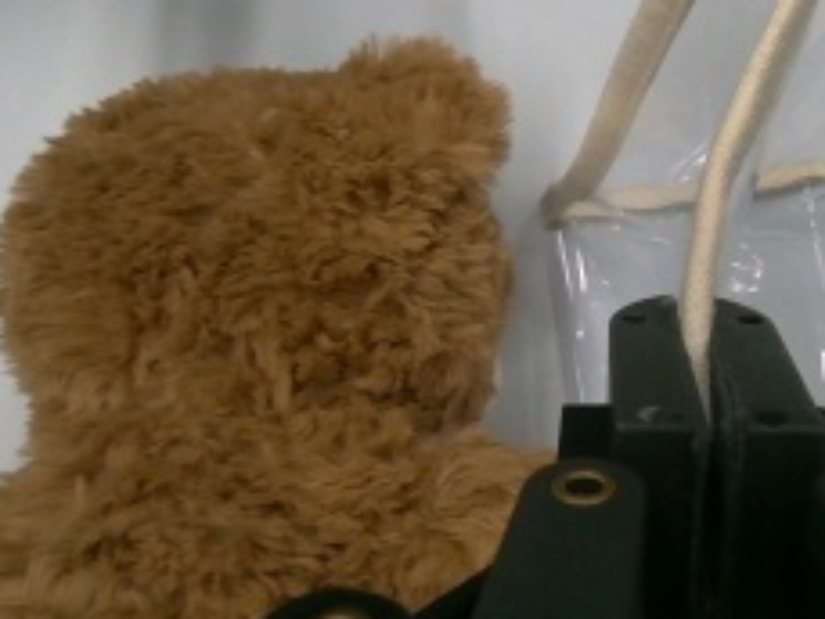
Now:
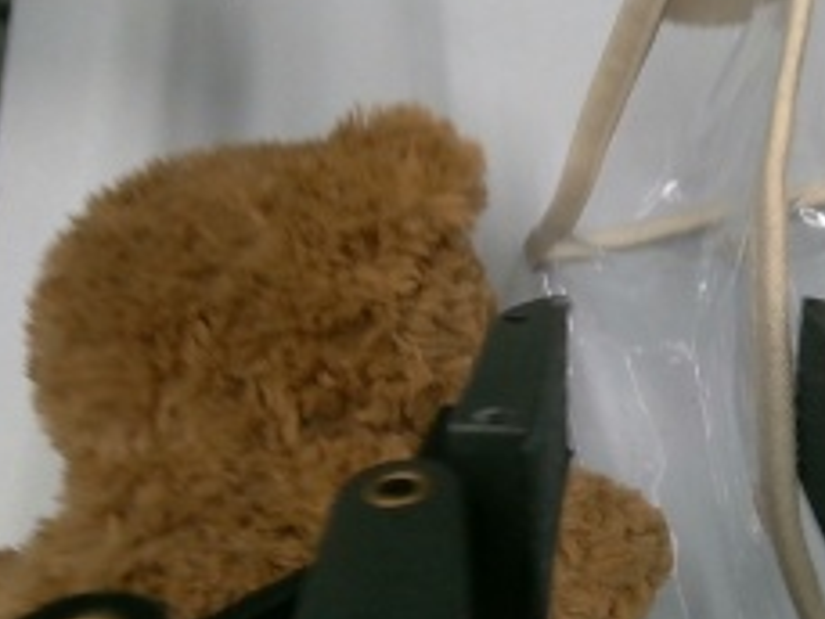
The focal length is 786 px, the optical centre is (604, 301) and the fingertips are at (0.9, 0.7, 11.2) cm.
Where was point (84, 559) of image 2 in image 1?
[45, 524]
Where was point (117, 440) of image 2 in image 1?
[88, 393]
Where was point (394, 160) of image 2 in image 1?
[411, 100]
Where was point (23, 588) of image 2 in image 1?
out of view
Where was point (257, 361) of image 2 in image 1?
[248, 316]
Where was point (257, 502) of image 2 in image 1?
[241, 473]
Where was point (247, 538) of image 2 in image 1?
[228, 514]
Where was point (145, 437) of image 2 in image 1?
[120, 392]
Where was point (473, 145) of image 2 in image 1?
[498, 90]
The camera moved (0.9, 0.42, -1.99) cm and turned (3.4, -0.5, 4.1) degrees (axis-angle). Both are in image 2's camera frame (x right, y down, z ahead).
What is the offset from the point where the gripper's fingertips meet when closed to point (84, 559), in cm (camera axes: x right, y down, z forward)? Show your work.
In image 1: (45, 524)
Lens distortion: small
With the camera's turn undone = (45, 524) rotated by (-3.4, 0.5, -4.1) degrees = (63, 614)
Shift in y = 614 - 559 = 55 px
Pixels from centre = 614 - 301 = 313 px
Depth = (focal length * move down - pixels from centre * move ahead) / shift = (786 * 0.42 - 313 * (-1.99)) / 55 = (330.12 - (-622.87)) / 55 = 952.99 / 55 = 17.3 cm
Right of the camera ≈ -11.6 cm
Down from the camera ≈ 5.7 cm
From the fingertips = (right, down, depth) - fingertips = (-11.6, 5.7, 17.3) - (0.9, 0.7, 11.2) = (-12.5, 5.0, 6.1) cm
Is that point where the fingertips would close? no
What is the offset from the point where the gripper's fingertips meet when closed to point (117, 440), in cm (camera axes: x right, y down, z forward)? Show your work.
In image 1: (88, 393)
Lens distortion: small
With the camera's turn undone = (88, 393) rotated by (-3.4, 0.5, -4.1) degrees = (102, 477)
Shift in y = 477 - 440 = 37 px
Pixels from centre = 477 - 301 = 176 px
Depth = (focal length * move down - pixels from centre * move ahead) / shift = (786 * 0.42 - 176 * (-1.99)) / 37 = (330.12 - (-350.24)) / 37 = 680.36 / 37 = 18.4 cm
Right of the camera = (x - centre x) * depth / focal length = (117 - 604) * 18.4 / 786 = -11.4 cm
Down from the camera = (y - centre y) * depth / focal length = (440 - 301) * 18.4 / 786 = 3.3 cm
From the fingertips = (right, down, depth) - fingertips = (-11.4, 3.3, 18.4) - (0.9, 0.7, 11.2) = (-12.3, 2.6, 7.2) cm
Is that point where the fingertips would close? no
